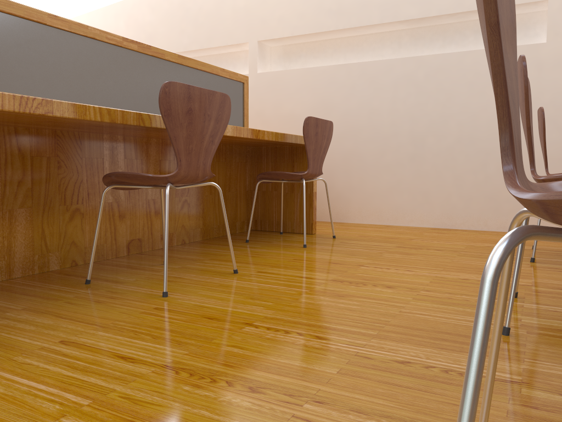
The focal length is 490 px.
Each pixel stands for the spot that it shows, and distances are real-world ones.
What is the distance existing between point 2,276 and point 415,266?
1.61 m

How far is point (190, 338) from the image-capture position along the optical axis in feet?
3.85

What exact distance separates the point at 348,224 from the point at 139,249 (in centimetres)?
176

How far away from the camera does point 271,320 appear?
4.33 feet

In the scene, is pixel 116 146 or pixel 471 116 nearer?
pixel 116 146

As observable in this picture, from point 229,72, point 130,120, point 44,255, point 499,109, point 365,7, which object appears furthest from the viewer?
point 365,7

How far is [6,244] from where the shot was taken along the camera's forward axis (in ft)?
5.82

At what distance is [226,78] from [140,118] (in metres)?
1.40

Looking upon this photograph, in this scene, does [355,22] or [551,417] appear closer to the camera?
[551,417]

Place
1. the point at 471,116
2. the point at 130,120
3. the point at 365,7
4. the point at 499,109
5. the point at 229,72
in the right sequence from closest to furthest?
1. the point at 499,109
2. the point at 130,120
3. the point at 229,72
4. the point at 471,116
5. the point at 365,7

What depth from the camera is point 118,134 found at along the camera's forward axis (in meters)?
2.13

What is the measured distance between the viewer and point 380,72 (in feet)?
11.7

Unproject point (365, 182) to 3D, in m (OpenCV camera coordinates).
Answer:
(0.64, -0.22, 3.68)

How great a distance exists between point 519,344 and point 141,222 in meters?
1.76

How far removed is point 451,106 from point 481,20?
3161mm

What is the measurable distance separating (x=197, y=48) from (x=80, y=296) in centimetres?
326

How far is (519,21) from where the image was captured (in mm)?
3307

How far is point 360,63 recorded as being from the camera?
11.9 ft

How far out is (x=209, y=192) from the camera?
112 inches

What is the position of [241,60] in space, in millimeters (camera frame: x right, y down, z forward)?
(-357, -1353, 4371)

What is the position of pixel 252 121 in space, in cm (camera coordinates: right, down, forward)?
(-24, -76, 411)

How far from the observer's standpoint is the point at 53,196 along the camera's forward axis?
1.94 meters

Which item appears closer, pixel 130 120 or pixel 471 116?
pixel 130 120
